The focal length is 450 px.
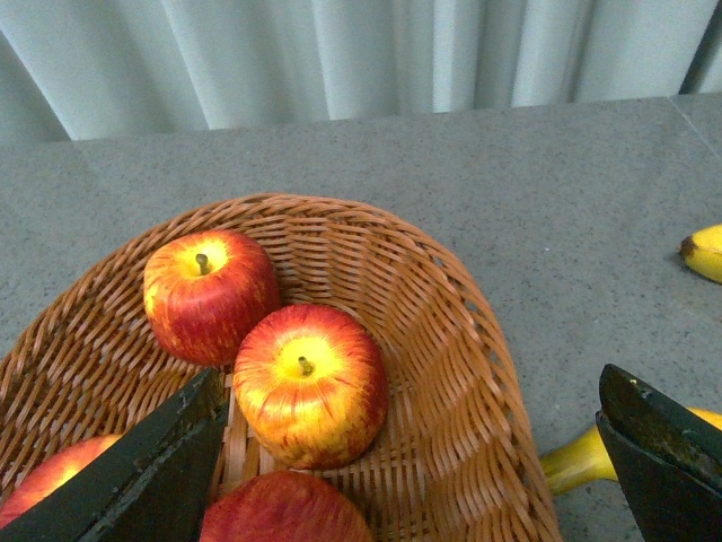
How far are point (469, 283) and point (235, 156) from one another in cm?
31.8

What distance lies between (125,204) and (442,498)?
0.369 metres

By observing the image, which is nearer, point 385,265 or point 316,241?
point 385,265

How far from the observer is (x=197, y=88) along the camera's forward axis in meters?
0.455

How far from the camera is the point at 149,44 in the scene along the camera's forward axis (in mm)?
453

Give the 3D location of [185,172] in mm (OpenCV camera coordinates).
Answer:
(-171, -103, 438)

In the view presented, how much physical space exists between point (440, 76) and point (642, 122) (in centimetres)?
19.8

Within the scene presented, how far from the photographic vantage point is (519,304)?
0.291m

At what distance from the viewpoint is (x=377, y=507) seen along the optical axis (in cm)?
20.5

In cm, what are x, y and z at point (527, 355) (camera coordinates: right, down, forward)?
(9.9, 4.6, 26.5)

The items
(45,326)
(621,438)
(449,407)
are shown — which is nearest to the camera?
(621,438)

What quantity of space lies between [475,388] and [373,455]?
2.65 inches

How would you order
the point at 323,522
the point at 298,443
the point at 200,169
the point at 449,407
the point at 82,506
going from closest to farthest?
the point at 82,506
the point at 323,522
the point at 298,443
the point at 449,407
the point at 200,169

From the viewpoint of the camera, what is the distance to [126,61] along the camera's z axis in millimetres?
466

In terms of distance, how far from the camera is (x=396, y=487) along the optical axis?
211 millimetres

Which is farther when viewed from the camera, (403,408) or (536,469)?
(403,408)

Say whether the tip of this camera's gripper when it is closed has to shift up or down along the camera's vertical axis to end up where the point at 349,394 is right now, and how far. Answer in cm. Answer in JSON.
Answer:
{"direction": "down", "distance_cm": 2.5}

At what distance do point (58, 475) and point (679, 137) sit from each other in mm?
509

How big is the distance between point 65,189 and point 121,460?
18.20 inches

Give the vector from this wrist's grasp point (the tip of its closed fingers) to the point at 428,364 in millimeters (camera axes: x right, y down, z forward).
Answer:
(25, 22, 125)

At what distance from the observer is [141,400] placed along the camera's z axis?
25.5cm

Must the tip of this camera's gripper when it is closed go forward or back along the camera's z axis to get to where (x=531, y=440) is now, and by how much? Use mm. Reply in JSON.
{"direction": "forward", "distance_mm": 64}

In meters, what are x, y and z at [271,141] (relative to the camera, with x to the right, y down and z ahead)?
(-0.092, -0.140, 0.462)

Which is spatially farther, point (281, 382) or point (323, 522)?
point (281, 382)

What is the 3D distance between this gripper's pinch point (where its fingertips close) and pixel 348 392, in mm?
84

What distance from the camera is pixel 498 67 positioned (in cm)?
46.6

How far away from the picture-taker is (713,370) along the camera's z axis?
248mm
